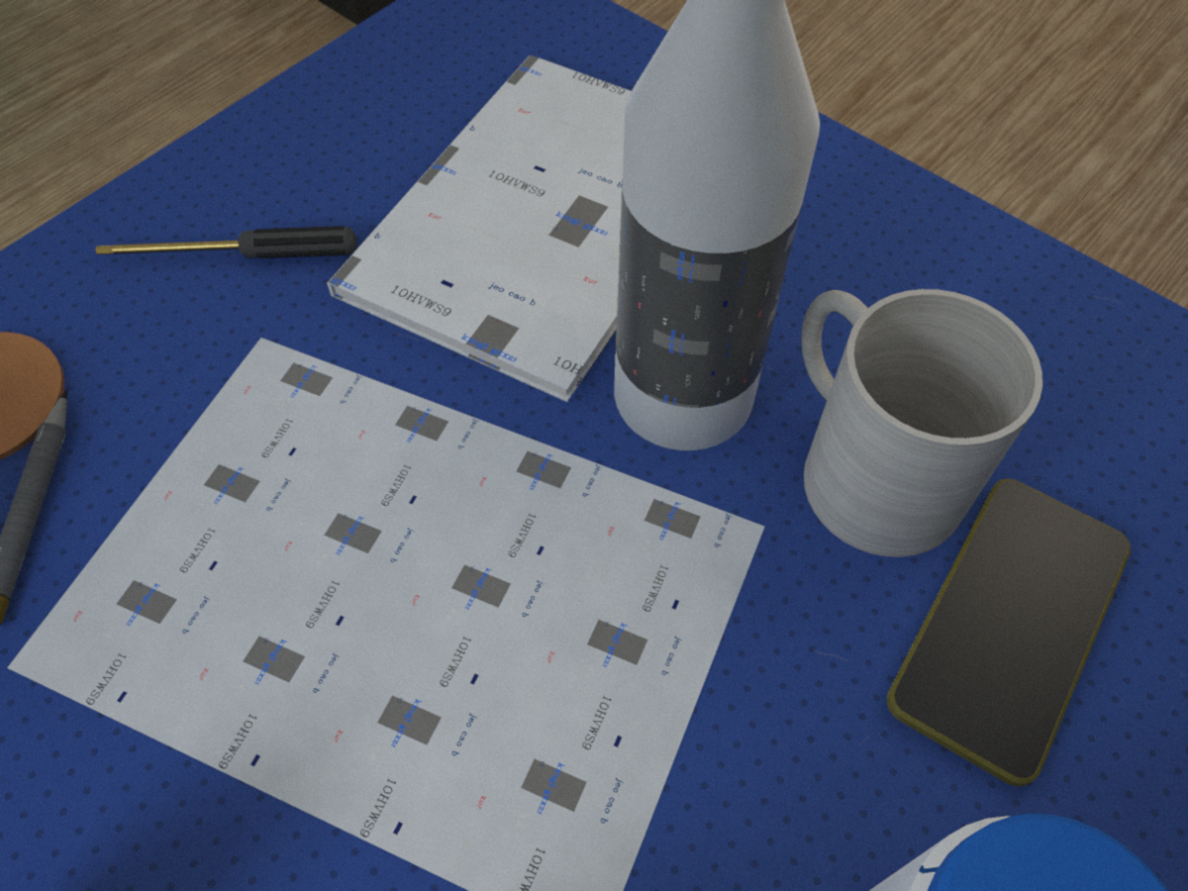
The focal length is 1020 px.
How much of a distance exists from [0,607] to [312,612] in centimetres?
14.4

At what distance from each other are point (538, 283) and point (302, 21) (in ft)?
5.315

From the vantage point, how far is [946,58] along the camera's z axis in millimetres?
1891

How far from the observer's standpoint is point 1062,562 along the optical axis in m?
0.495

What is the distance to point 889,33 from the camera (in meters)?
1.930

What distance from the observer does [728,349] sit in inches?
18.38

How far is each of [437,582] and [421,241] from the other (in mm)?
214

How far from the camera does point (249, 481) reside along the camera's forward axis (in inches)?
20.69

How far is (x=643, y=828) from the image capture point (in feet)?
1.431

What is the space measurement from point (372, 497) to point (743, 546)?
0.620 feet

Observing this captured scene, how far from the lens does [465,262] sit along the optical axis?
23.21 inches

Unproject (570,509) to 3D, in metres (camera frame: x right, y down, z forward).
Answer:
(-0.012, 0.032, 0.518)

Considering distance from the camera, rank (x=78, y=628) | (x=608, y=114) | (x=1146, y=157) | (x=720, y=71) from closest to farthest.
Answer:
(x=720, y=71), (x=78, y=628), (x=608, y=114), (x=1146, y=157)

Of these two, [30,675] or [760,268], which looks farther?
[30,675]

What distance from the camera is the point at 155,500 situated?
0.519 meters

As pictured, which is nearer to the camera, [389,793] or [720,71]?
[720,71]

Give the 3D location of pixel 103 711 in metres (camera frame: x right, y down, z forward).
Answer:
(-0.221, 0.120, 0.462)
